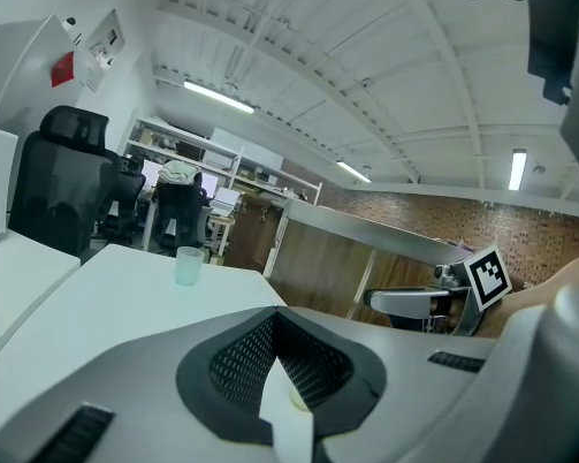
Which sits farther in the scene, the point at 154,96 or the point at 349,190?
the point at 349,190

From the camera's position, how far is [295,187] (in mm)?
4135

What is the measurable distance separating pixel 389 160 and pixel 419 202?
121.7cm

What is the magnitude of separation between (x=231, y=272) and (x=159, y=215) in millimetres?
1380

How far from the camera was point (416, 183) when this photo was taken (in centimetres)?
363.3

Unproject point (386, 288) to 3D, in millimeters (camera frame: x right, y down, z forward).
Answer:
(319, 192, 531)

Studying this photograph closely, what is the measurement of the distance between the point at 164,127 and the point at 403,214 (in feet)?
17.295

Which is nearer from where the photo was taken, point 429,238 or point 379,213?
point 429,238

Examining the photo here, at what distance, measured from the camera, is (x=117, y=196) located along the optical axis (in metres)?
1.316

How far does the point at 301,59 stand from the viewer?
1.534 m

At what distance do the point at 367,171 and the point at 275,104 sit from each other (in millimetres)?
2558

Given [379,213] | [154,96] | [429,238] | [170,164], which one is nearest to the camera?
[429,238]

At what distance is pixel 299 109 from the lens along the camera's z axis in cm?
264.7

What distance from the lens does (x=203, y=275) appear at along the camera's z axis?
54.3 centimetres

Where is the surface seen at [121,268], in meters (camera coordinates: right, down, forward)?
(-0.461, 0.115, 0.359)

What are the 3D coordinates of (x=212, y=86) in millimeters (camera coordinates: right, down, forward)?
(-1385, -2622, 2368)

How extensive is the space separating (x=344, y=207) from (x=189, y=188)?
182.93 inches

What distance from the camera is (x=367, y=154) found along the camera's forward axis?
3522 millimetres

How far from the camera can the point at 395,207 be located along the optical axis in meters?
4.003

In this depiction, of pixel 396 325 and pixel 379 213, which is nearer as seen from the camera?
pixel 396 325

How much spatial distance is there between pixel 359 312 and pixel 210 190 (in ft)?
8.346

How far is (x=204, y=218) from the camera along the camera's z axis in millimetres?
1657

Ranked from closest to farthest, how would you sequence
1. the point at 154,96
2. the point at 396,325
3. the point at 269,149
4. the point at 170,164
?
the point at 396,325, the point at 170,164, the point at 154,96, the point at 269,149
